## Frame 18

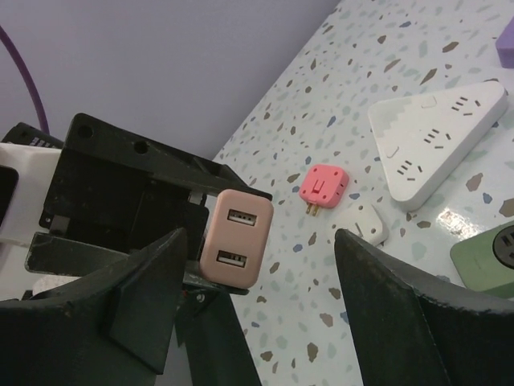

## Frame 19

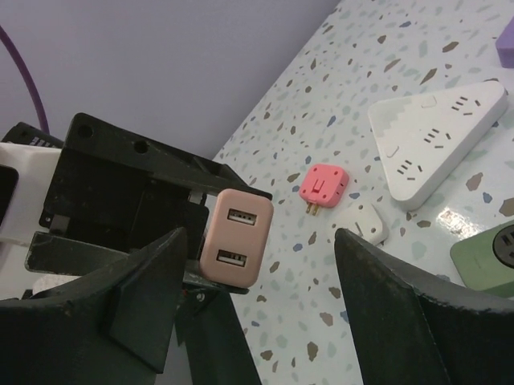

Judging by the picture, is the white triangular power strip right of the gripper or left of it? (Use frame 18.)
right

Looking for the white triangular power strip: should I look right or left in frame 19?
right

